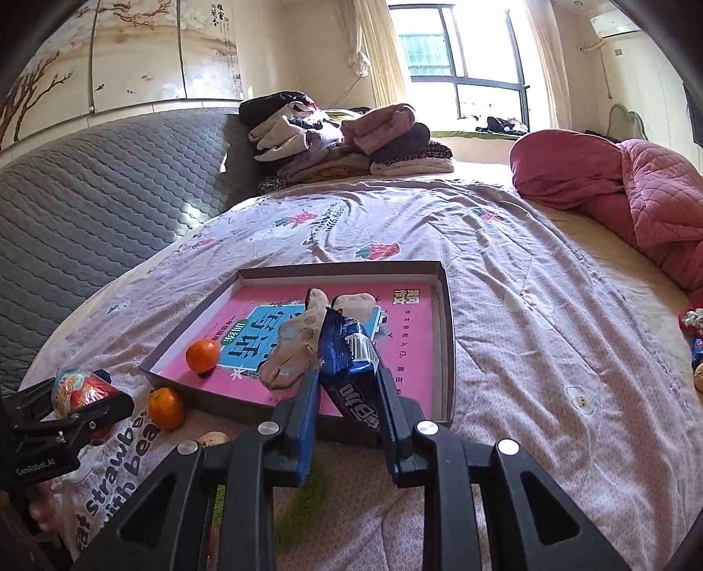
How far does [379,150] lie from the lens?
3.454ft

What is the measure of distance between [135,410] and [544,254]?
0.61 meters

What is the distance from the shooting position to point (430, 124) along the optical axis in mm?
2441

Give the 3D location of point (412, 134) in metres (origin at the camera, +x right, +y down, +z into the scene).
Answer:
(0.284, -0.770, 0.997)

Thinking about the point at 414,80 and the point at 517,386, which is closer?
the point at 517,386

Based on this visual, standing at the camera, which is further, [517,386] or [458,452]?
[517,386]

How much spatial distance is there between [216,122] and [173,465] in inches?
59.53

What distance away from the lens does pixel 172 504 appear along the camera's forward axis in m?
0.04

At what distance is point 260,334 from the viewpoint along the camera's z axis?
0.973 ft

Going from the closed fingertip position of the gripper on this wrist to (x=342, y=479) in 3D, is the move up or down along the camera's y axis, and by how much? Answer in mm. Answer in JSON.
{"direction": "down", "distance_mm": 76}

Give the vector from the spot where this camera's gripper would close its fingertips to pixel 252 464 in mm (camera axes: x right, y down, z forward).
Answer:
(-26, 5, -70)

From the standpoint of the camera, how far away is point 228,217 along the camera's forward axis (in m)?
0.82

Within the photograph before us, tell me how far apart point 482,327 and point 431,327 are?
0.06m

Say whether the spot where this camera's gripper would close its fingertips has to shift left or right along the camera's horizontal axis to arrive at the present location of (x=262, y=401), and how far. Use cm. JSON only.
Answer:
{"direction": "left", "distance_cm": 7.4}

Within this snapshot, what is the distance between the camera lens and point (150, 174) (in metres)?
0.70

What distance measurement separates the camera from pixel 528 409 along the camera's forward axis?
162mm

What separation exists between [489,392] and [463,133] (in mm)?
2871

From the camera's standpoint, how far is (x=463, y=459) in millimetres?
59

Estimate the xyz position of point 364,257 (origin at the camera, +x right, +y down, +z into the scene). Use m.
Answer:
(0.025, -0.082, 0.435)

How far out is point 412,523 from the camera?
11.7 cm

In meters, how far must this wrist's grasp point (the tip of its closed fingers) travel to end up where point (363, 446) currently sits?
0.07

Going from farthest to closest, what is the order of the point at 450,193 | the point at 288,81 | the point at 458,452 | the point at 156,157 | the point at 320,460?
the point at 288,81
the point at 156,157
the point at 450,193
the point at 320,460
the point at 458,452

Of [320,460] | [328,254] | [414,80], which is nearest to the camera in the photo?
[320,460]

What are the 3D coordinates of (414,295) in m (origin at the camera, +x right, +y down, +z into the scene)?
(0.077, -0.014, 0.312)

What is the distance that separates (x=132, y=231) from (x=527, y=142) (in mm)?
1280

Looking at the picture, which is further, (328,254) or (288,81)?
(288,81)

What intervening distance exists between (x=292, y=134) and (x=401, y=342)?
51.07 inches
